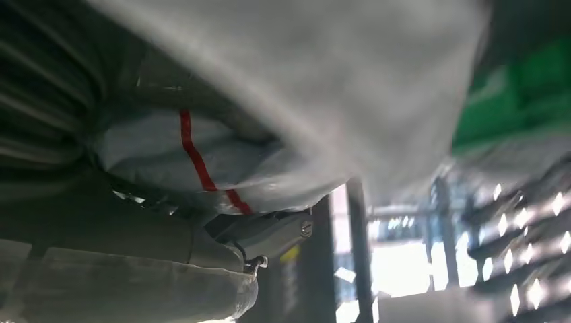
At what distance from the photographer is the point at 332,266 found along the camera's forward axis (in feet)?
0.91
